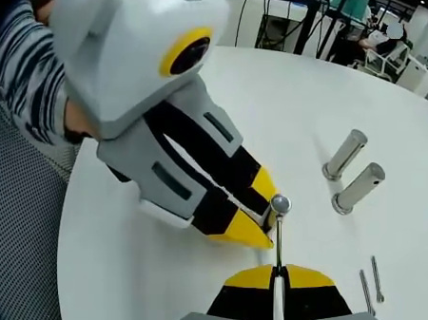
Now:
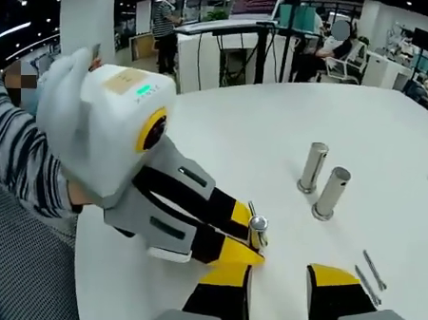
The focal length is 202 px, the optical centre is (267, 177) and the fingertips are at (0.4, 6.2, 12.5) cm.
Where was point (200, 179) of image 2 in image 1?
[226, 132]
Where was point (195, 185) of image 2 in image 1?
[219, 137]
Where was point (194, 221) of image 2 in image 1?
[206, 181]
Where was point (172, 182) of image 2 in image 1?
[193, 128]
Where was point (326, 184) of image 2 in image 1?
[356, 177]
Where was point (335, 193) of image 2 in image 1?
[363, 189]
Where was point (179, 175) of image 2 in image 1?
[203, 121]
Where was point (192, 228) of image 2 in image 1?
[202, 189]
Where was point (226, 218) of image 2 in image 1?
[246, 185]
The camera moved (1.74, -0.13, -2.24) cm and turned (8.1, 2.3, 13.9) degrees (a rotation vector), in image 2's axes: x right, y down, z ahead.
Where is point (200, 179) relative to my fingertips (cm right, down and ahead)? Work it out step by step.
Match in image 1: (226, 132)
Lens distortion: too large to triangulate
Estimated depth ≈ 15.7 cm
Right of the camera ≈ -5.4 cm
Down from the camera ≈ 0.2 cm
Offset = (right, down, depth) − fingertips = (-5.4, 0.2, 15.7) − (0.4, 6.2, 12.5) = (-5.8, -6.0, 3.2) cm
Between the fingers? no
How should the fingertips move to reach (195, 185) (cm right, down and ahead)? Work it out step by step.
Match in image 1: (219, 137)
Lens distortion: too large to triangulate
Estimated depth ≈ 15.2 cm
Right of the camera ≈ -5.7 cm
Down from the camera ≈ 0.6 cm
Offset = (right, down, depth) − fingertips = (-5.7, 0.6, 15.2) − (0.4, 6.2, 12.5) = (-6.1, -5.6, 2.7) cm
Between the fingers? no
